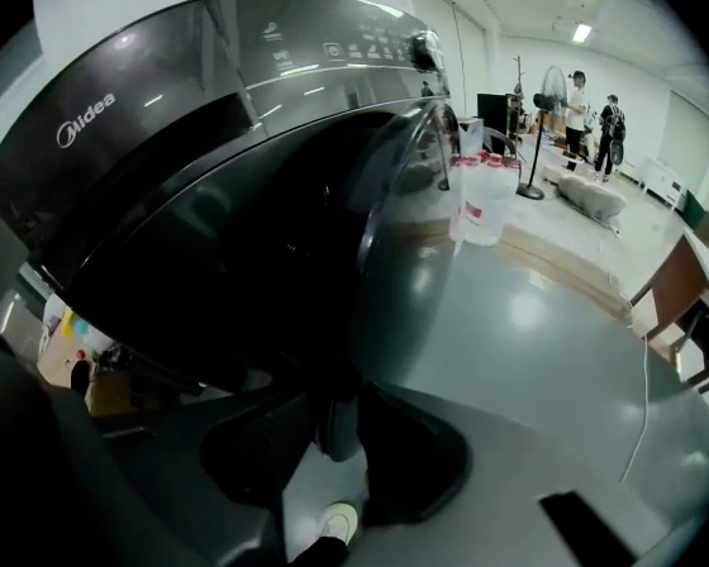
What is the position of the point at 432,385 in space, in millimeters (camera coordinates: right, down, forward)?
(270, 348, 585)

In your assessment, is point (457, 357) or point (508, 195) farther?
point (508, 195)

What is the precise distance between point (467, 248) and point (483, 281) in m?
0.251

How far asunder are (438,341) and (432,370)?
0.383 feet

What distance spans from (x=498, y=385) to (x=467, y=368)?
12.4cm

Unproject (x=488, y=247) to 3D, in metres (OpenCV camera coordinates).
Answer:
(0.841, -0.229, 1.063)

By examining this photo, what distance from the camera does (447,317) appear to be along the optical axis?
738 mm

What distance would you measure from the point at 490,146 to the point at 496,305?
7.035 ft

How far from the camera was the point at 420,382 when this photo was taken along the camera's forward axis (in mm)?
599

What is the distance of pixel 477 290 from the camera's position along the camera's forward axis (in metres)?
0.790

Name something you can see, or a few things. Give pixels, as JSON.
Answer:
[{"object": "washer", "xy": [253, 184]}]

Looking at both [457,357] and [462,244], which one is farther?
[462,244]

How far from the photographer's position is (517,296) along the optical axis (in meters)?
0.724

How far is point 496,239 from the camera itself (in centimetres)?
105.8

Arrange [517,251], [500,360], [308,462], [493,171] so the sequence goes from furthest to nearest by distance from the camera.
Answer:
[517,251]
[493,171]
[500,360]
[308,462]

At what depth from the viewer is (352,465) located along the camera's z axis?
450mm

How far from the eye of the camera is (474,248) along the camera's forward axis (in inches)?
38.36

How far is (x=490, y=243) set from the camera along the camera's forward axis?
41.50 inches
